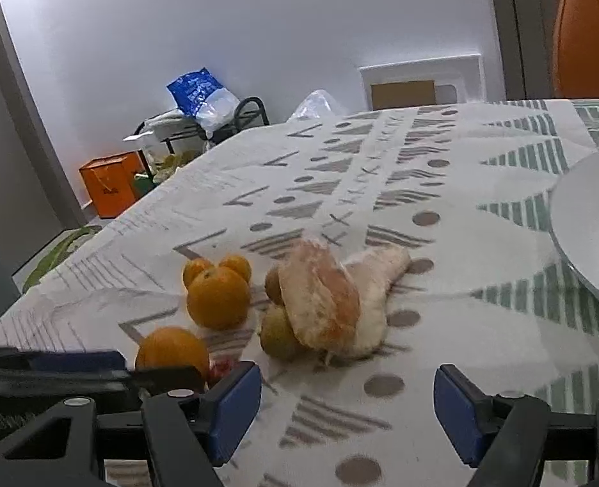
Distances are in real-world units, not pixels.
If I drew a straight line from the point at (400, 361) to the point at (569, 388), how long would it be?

I'd say 82 mm.

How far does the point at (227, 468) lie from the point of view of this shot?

Roughly 194 mm.

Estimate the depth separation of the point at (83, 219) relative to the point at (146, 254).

2315 mm, approximately.

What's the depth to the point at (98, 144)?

About 2533 mm from the camera.

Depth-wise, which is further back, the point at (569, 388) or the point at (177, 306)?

Probably the point at (177, 306).

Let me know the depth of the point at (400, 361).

Its depth is about 223 mm.

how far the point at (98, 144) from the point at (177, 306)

2533 mm or so.

